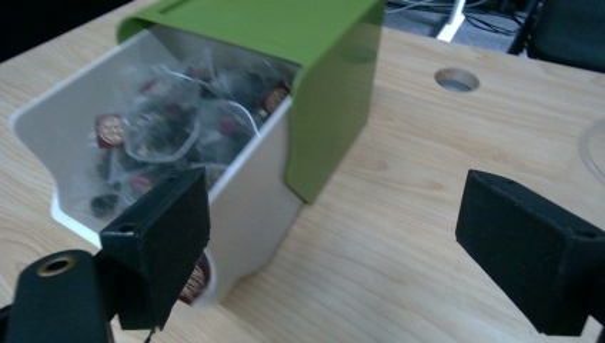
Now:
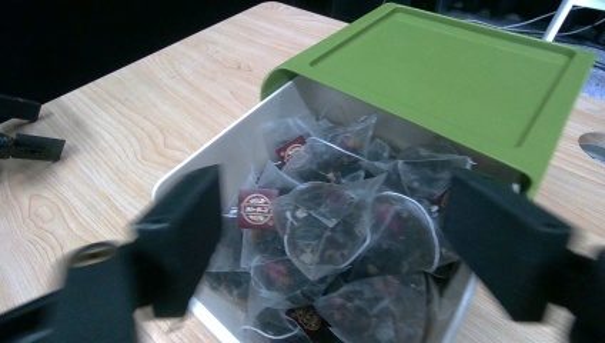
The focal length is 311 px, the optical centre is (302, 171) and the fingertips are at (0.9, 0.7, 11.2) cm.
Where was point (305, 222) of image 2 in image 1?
[144, 128]
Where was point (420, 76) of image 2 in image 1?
[252, 13]
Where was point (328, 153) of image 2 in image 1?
[177, 82]
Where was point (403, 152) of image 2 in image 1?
[235, 72]
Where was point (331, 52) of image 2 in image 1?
[183, 2]
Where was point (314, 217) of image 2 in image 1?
[152, 123]
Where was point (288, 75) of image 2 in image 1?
[144, 24]
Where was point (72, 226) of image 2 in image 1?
out of view
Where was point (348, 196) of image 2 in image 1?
[182, 105]
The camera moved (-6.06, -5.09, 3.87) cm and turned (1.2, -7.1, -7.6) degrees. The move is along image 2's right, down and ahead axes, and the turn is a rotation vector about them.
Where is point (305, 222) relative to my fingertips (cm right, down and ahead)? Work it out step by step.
Same point in image 1: (144, 128)
Lens distortion: small
Without the rotation = (144, 128) rotated by (-1.2, 7.1, 7.6) degrees = (196, 120)
Parallax in x = 196 − 305 = -109 px
Pixels from centre = 196 − 302 = -106 px
Depth = (focal length × move right − pixels from centre × move ahead) / parallax = (311 × (-6.06) − (-106) × 3.87) / (-109) = (-1884.66 − (-410.22)) / (-109) = -1474.44 / (-109) = 13.5 cm
Right of the camera = (x − centre x) × depth / focal length = (305 − 302) × 13.5 / 311 = 0.1 cm
Down from the camera = (y − centre y) × depth / focal length = (222 − 171) × 13.5 / 311 = 2.2 cm
From the fingertips = (right, down, depth) − fingertips = (0.1, 2.2, 13.5) − (0.9, 0.7, 11.2) = (-0.8, 1.5, 2.3) cm
Would closing now pinch that exact spot? no
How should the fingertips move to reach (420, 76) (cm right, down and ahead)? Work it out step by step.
Same point in image 1: (252, 13)
Lens distortion: small
Without the rotation = (252, 13) rotated by (-1.2, 7.1, 7.6) degrees = (312, 20)
Parallax in x = 312 − 420 = -108 px
Pixels from centre = 312 − 302 = 10 px
Depth = (focal length × move right − pixels from centre × move ahead) / parallax = (311 × (-6.06) − 10 × 3.87) / (-108) = (-1884.66 − 38.7) / (-108) = -1923.36 / (-108) = 17.8 cm
Right of the camera = (x − centre x) × depth / focal length = (420 − 302) × 17.8 / 311 = 6.8 cm
Down from the camera = (y − centre y) × depth / focal length = (76 − 171) × 17.8 / 311 = -5.4 cm
From the fingertips = (right, down, depth) − fingertips = (6.8, -5.4, 17.8) − (0.9, 0.7, 11.2) = (5.9, -6.1, 6.6) cm
Would closing now pinch that exact spot? no
